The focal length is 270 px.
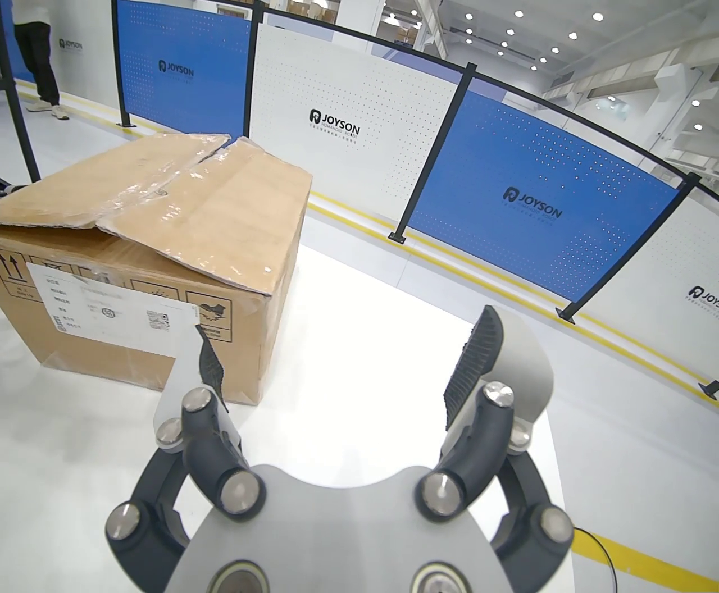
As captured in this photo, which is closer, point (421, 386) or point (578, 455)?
point (421, 386)

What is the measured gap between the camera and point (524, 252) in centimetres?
204.5

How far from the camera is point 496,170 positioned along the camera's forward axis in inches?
72.69

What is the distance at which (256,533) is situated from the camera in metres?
0.05

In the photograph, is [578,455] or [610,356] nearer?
[578,455]

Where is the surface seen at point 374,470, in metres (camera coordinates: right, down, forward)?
(0.019, 0.192, 0.288)

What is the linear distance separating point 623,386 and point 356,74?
9.003ft

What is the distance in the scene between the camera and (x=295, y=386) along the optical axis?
335mm

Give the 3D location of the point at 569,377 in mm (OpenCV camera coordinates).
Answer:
(1282, 525, 1592)

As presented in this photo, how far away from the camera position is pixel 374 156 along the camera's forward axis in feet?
6.85

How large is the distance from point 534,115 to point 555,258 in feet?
3.29

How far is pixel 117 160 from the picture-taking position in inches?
10.51

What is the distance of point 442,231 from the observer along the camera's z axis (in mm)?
2186

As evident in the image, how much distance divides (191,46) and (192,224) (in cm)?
282.6

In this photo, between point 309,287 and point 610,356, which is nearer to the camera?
point 309,287

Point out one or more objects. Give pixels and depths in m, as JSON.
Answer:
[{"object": "box", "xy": [167, 223], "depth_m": 0.207}]

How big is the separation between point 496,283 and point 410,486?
2.39 metres

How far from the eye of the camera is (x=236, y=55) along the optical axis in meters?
1.93
